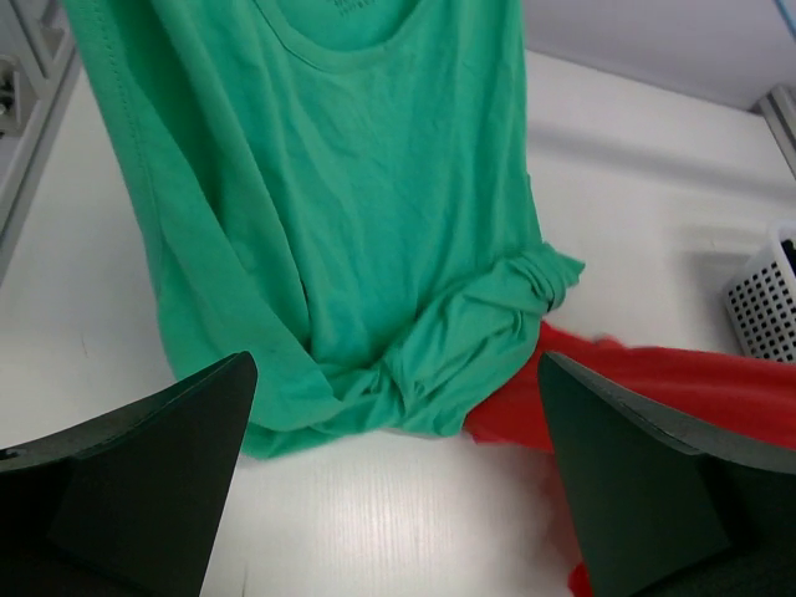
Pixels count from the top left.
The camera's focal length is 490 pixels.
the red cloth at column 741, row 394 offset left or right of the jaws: Right by 8.5 in.
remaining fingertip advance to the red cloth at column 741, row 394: 2.7 in.
